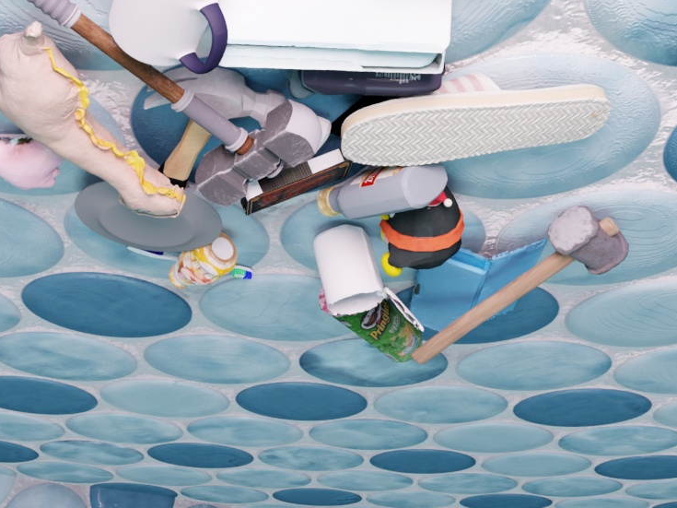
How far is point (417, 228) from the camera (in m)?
0.935
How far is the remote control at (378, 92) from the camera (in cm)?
85.2
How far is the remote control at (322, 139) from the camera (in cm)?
92.6
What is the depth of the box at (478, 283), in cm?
118.6
